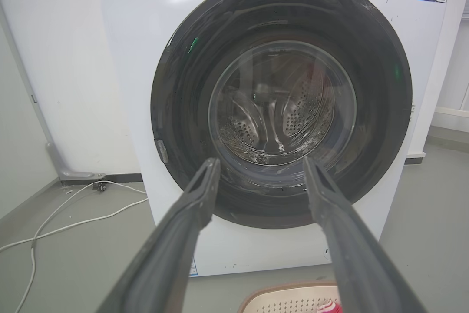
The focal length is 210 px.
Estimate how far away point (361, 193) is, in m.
0.482
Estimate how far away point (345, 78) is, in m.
0.417
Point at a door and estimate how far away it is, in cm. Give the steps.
Position in the image: (180, 87)
Edge pixels: (150, 114), (409, 114)
Span in pixels = 409 - 150 = 259 px
Physical span ≈ 48.2 cm
Distance = focal length · physical span / span in pixels = 210 · 48.2 / 259 = 39.1 cm
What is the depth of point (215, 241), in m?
0.562
